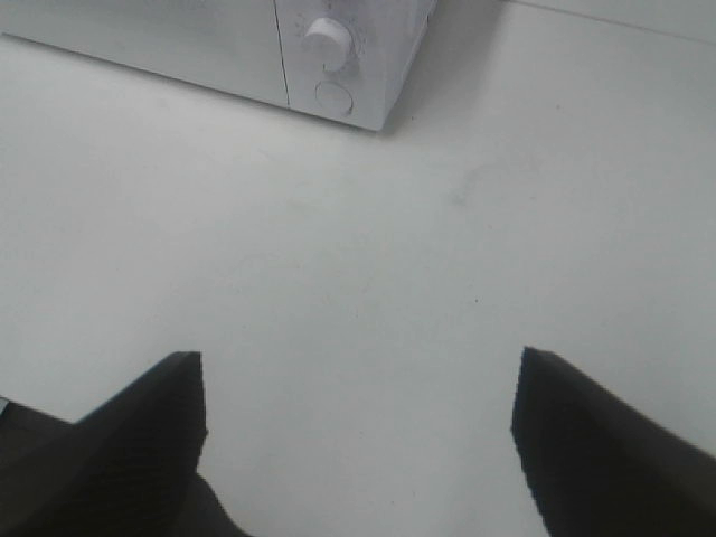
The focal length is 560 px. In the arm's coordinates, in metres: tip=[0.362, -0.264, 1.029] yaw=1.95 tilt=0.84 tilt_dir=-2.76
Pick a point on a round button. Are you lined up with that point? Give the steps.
Round button: pixel (329, 39)
Spot straight below the gripper: (345, 489)
Offset right in the picture ≈ -0.016 m
Offset up in the picture ≈ 0.307 m
Picture right, in the arm's axes = (cos(yaw), sin(yaw)) = (cos(1.95), sin(1.95)) = (-0.370, 0.929)
Picture up, in the arm's axes = (-sin(yaw), cos(yaw)) = (-0.929, -0.370)
Move = offset right × picture right + offset up × picture up = -0.016 × (-0.370, 0.929) + 0.307 × (-0.929, -0.370) = (-0.279, -0.128) m
New position = tip + move = (0.362, -0.264) + (-0.279, -0.128) = (0.083, -0.392) m
Length of the move = √((-0.279)² + (-0.128)²) = 0.307 m
Lined up (within 0.02 m)? 0.307 ≥ 0.02, so no
